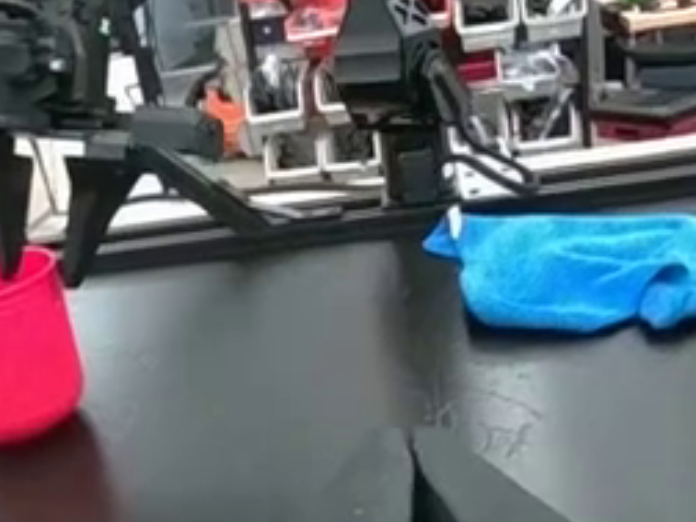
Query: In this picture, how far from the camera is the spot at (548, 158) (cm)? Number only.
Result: 80.9
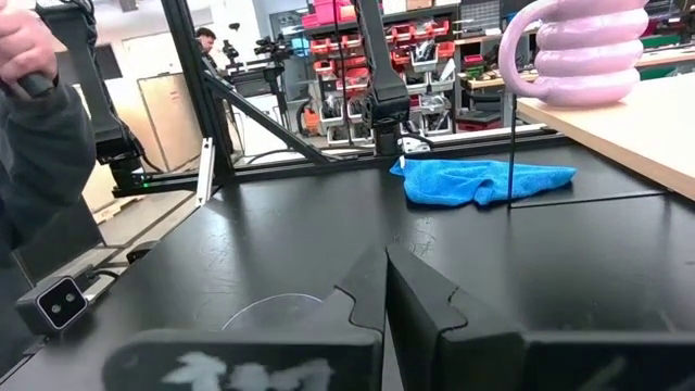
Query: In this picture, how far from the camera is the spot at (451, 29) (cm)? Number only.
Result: 223.7
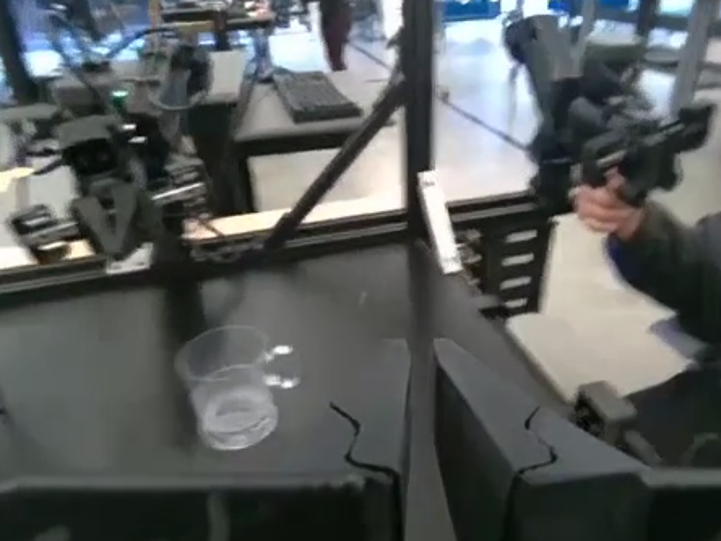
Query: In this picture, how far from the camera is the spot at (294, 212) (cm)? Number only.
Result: 75.4
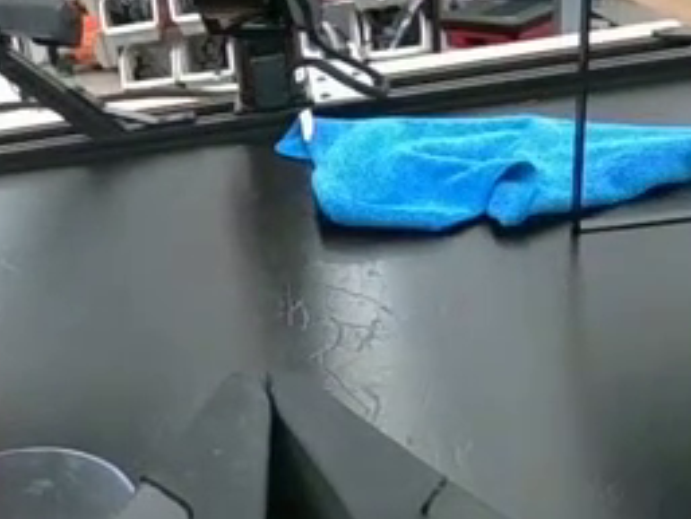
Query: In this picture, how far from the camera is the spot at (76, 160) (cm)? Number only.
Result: 70.9
